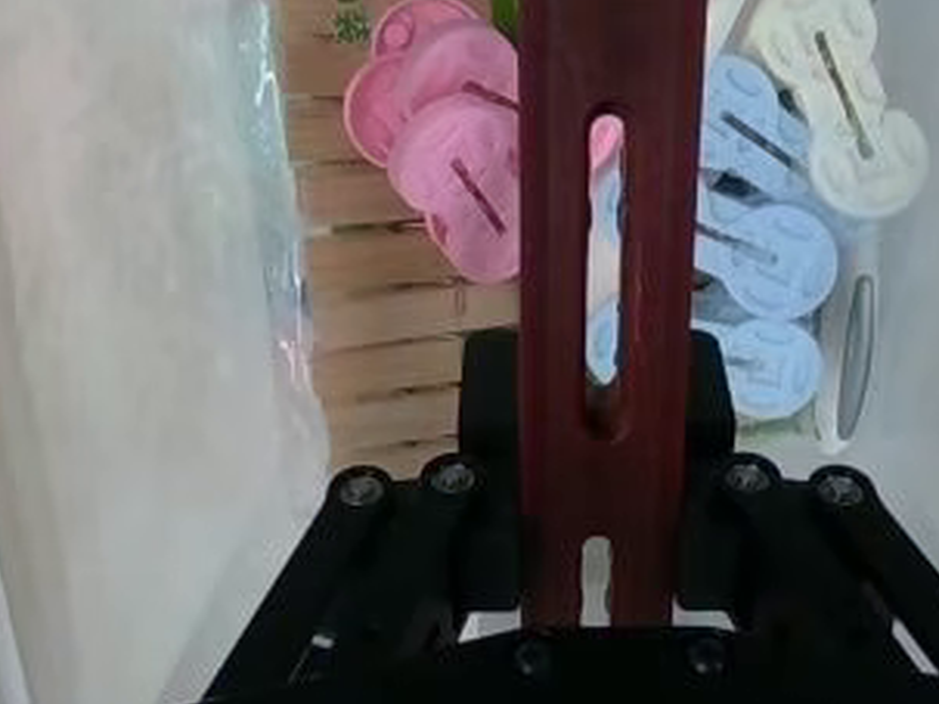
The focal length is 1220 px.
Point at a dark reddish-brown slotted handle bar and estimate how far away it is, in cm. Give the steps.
Pixel: (612, 7)
Opposite edges: (522, 62), (698, 62)
Size in the image = 698 - 522 = 176 px
Actual size ≈ 2.0 cm
Distance = focal length · actual size / size in the image = 1220 · 2.0 / 176 = 13.9 cm
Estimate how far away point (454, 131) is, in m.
0.247
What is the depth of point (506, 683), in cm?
11.9
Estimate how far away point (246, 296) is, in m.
0.311
